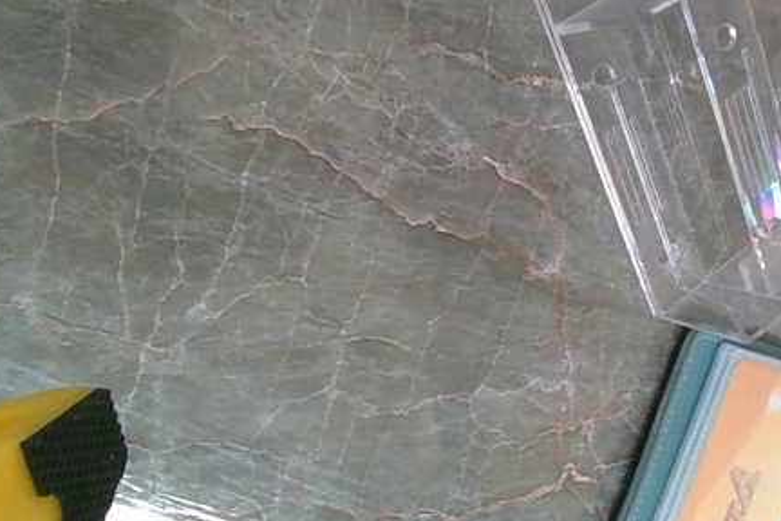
Will moving the gripper forward by 1.8 in overshoot the orange card @ [756, 476] at the fingertips? Return a boolean.
Answer: False
Which side of the image should the orange card @ [756, 476] move toward to become horizontally centred?
Answer: left
